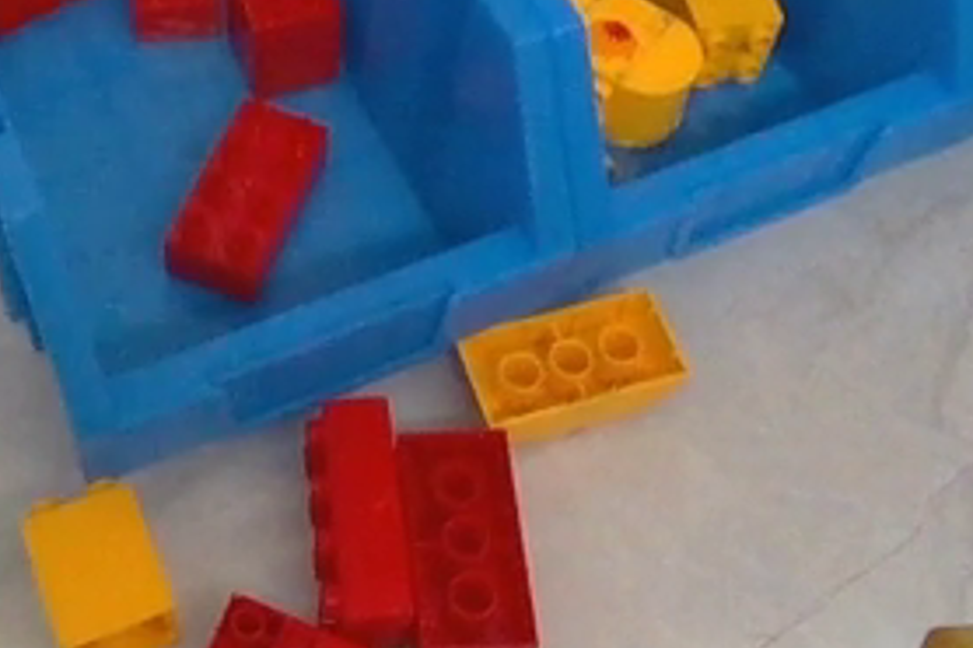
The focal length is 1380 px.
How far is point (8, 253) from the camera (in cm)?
36.0
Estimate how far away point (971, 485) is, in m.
0.416
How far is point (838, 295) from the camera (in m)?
0.454
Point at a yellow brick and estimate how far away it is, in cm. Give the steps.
Pixel: (89, 548)
Opposite edges: (45, 597), (158, 560)
Apparent size = √((158 - 45)² + (597 - 560)²) = 119 px
True size ≈ 3.1 cm
Depth = focal length · true size / apparent size = 1380 · 3.1 / 119 = 35.9 cm
